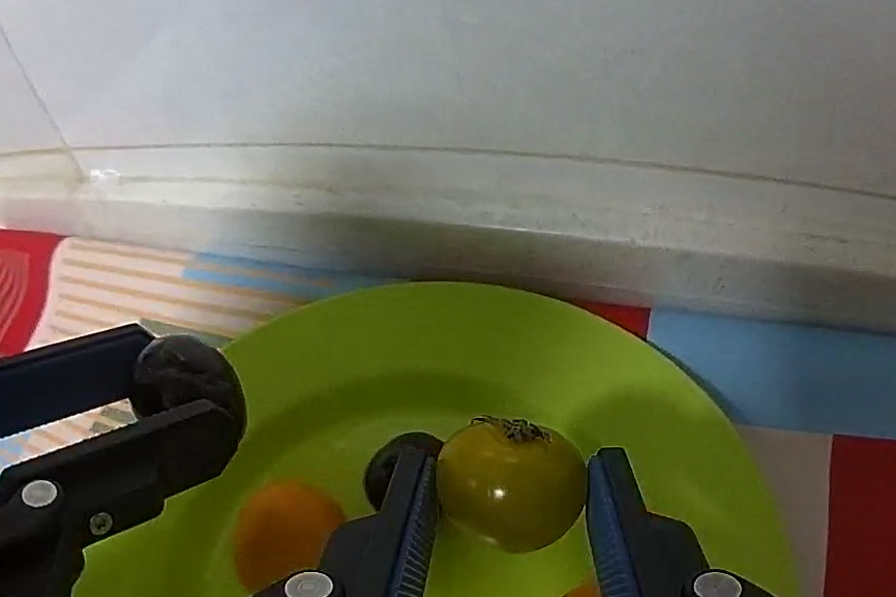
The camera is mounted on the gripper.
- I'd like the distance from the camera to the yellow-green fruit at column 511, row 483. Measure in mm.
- 111 mm
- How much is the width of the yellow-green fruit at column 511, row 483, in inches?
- 1.1 in
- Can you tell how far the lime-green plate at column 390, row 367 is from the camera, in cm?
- 20.6 cm
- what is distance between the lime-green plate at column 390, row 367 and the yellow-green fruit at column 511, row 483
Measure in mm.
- 103 mm
